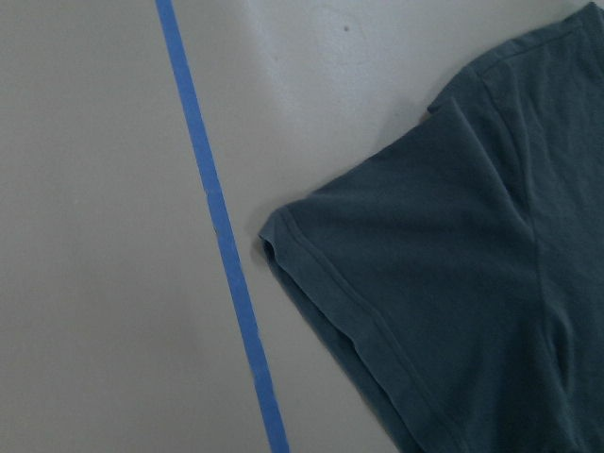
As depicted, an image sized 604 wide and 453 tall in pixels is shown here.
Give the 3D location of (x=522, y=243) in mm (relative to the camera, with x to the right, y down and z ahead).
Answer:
(149, 10, 297)

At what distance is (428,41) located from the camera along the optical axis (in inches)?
12.83

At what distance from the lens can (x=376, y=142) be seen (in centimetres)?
29.7

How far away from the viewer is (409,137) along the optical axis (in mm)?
295

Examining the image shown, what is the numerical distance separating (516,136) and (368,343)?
184mm

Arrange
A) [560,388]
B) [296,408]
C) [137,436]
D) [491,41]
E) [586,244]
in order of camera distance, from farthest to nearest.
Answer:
[491,41] → [586,244] → [560,388] → [296,408] → [137,436]

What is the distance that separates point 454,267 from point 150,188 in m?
0.20

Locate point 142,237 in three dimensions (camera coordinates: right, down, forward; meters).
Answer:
(-0.091, 0.005, 0.249)

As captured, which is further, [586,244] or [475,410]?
[586,244]

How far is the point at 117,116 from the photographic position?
0.26 meters

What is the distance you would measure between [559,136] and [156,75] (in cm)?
28.8

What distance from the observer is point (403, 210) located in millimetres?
285

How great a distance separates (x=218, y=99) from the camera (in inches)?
10.94

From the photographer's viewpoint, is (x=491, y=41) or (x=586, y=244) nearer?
(x=586, y=244)

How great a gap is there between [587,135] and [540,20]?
0.343 feet

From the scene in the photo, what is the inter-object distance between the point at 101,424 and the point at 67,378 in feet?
0.10

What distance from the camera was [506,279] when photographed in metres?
0.29

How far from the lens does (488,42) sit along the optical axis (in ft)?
1.11

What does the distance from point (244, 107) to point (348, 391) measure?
0.19 meters

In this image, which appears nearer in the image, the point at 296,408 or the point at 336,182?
the point at 296,408

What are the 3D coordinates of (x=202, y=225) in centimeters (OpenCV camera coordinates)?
(-5.9, -0.2, 25.8)

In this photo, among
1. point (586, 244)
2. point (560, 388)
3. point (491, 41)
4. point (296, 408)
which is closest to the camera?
point (296, 408)

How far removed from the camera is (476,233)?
29.4cm
